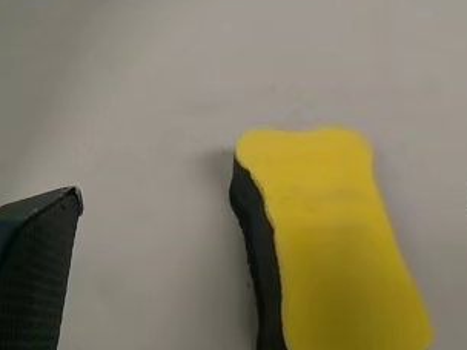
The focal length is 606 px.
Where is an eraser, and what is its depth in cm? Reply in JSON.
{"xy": [327, 259], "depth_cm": 14.5}
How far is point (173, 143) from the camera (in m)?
0.20
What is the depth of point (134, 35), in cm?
23.3
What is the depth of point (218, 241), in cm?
17.9
